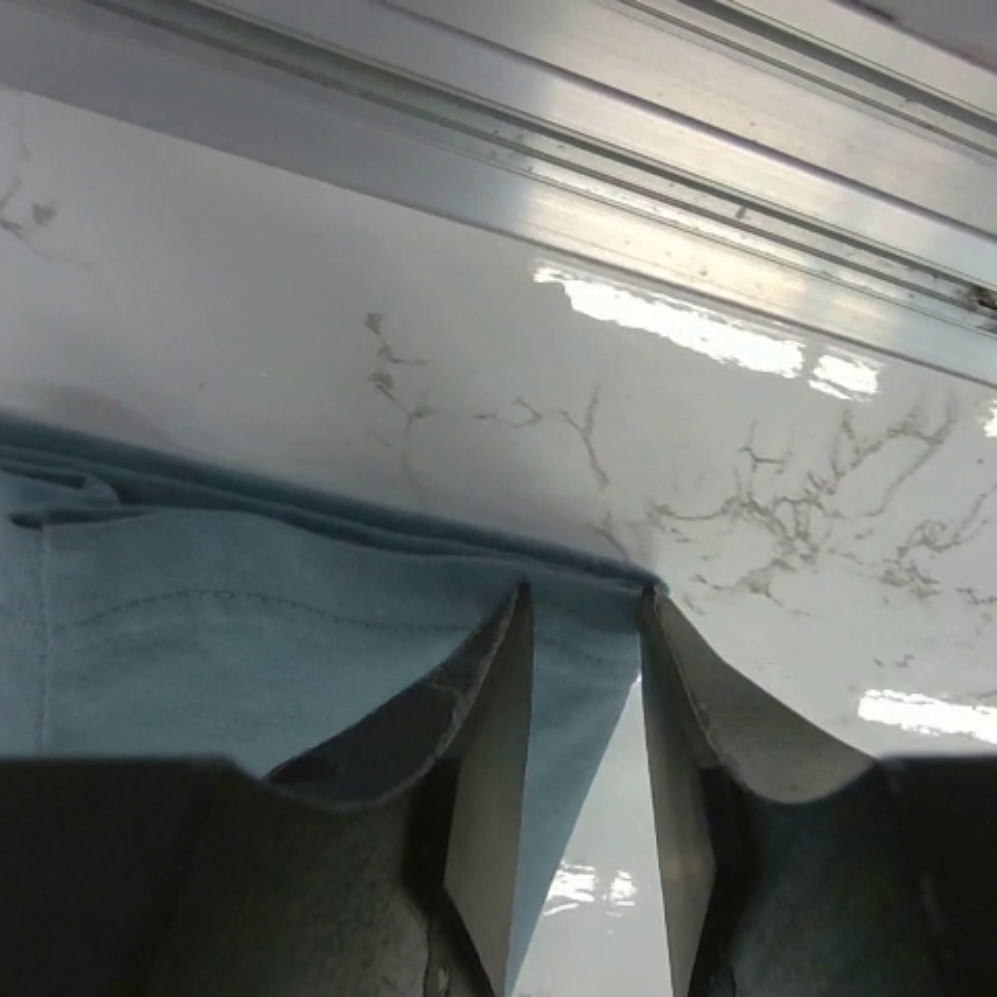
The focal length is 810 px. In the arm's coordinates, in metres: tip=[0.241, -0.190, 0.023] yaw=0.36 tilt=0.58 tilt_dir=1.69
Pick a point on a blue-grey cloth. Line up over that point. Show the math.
Blue-grey cloth: pixel (138, 603)
Going straight down, the gripper lands at: (577, 595)
Error right in the picture ≈ -0.077 m
Error up in the picture ≈ 0.005 m
Picture right, in the arm's axes = (cos(yaw), sin(yaw)) = (cos(0.36), sin(0.36)) = (0.936, 0.352)
Picture up, in the arm's axes = (-sin(yaw), cos(yaw)) = (-0.352, 0.936)
Move = error right * picture right + error up * picture up = -0.077 * (0.936, 0.352) + 0.005 * (-0.352, 0.936) = (-0.074, -0.022) m
Goal = tip + move = (0.241, -0.190) + (-0.074, -0.022) = (0.167, -0.212) m
Length of the move = sqrt((-0.074)^2 + (-0.022)^2) = 0.077 m
Lined up before moving (within 0.02 m)? 0.077 >= 0.02, so no
